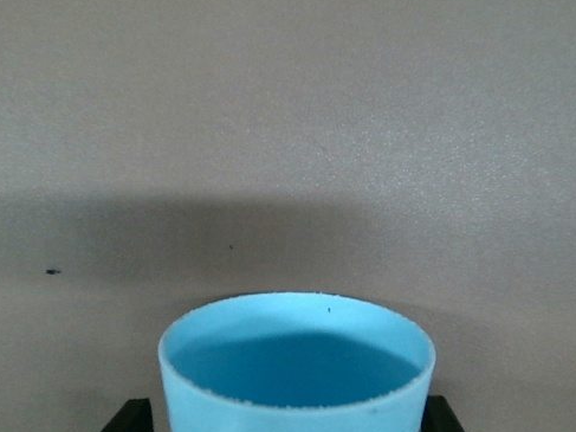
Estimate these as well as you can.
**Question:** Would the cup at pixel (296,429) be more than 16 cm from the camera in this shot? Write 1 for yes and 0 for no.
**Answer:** 0

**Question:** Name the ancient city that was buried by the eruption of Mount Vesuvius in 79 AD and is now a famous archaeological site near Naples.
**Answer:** The city was Pompeii.

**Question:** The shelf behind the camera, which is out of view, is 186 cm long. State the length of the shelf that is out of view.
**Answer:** 186 cm

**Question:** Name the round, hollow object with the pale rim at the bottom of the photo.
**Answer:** It is a light blue cup.

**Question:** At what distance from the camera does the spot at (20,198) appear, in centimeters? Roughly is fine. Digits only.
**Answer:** 16

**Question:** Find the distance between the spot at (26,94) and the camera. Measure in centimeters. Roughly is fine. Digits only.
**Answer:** 16

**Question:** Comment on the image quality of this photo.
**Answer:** The photo is somewhat grainy and soft, with dim, muted lighting.

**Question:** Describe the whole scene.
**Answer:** A light blue cup is held between the dark tips of a gripper, above a plain greyish-brown surface. A soft shadow falls across the surface, which has a few small dark specks on it.

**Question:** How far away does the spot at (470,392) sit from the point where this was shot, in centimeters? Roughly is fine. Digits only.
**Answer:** 15

